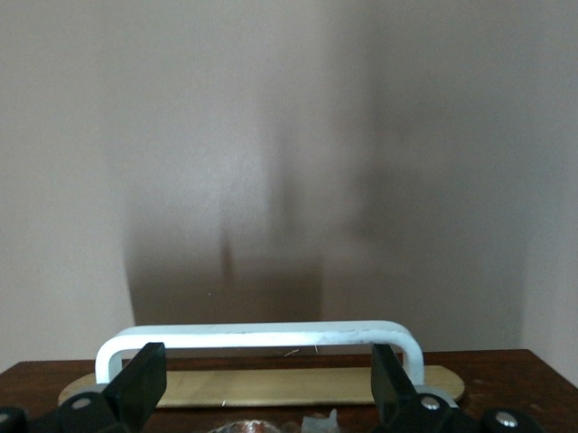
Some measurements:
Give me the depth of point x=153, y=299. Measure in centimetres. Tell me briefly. Its depth is about 32.7 cm.
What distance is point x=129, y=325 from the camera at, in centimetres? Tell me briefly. Around 33.4 cm.
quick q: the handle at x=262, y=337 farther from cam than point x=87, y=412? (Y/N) Y.
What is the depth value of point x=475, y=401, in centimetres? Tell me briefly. 20.5 cm from the camera.
